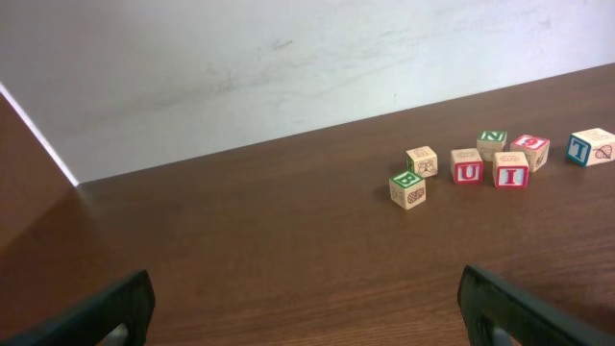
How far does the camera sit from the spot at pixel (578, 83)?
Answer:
53.8cm
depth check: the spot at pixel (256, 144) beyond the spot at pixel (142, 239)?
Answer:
yes
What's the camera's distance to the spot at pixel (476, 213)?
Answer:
33.5cm
